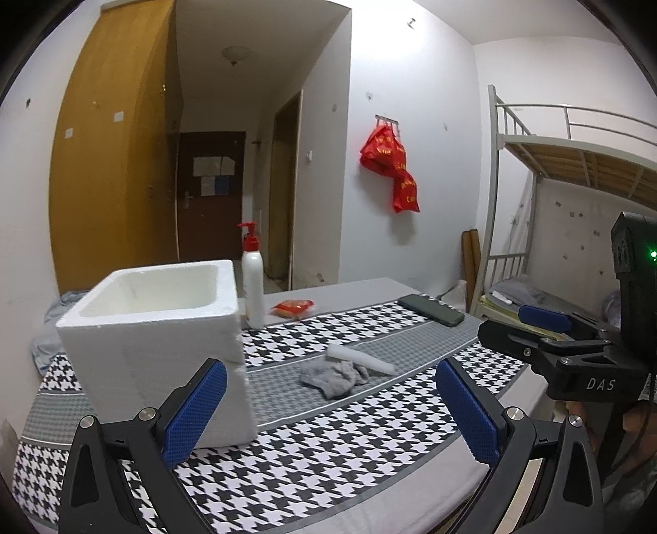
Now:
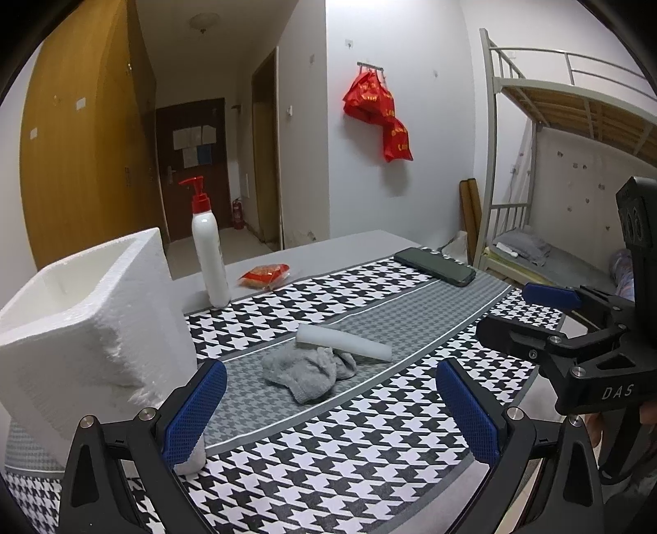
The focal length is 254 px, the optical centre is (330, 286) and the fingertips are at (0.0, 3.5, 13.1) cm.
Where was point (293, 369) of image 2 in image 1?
[323, 375]
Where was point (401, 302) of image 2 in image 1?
[402, 336]
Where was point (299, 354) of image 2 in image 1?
[328, 364]
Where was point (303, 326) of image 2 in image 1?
[329, 346]
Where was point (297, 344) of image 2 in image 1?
[326, 358]
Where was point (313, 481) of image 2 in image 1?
[339, 448]
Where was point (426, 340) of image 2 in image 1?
[420, 363]
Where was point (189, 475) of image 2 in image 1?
[242, 445]
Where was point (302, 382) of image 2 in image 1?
[331, 383]
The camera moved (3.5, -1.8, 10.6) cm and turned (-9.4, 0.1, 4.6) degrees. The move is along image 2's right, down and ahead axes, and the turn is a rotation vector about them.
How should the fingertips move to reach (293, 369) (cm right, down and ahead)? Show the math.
Same point in image 1: (323, 375)
Lens distortion: small
Without the rotation = (323, 375) rotated by (9.4, -0.1, -4.6) degrees = (328, 331)
Disparity in y = 331 − 369 = -38 px
Pixels from centre = 331 − 286 = 45 px
Depth = (focal length × move down − pixels from centre × move ahead) ÷ disparity = (254 × (-1.8) − 45 × 10.6) ÷ (-38) = (-457.2 − 477) ÷ (-38) = -934.2 ÷ (-38) = 24.6 cm
Right of the camera ≈ -3.8 cm
Down from the camera ≈ 8.5 cm
Offset = (right, down, depth) − fingertips = (-3.8, 8.5, 24.6) − (0.0, 3.5, 13.1) = (-3.8, 5.0, 11.5) cm
Between the fingers? no
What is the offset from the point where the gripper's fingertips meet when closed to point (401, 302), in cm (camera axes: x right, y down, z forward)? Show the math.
Same point in image 1: (402, 336)
Lens distortion: too large to triangulate
Estimated depth ≈ 37.3 cm
Right of the camera ≈ 10.8 cm
Down from the camera ≈ 2.5 cm
Offset = (right, down, depth) − fingertips = (10.8, 2.5, 37.3) − (0.0, 3.5, 13.1) = (10.8, -1.0, 24.2) cm
Between the fingers? no
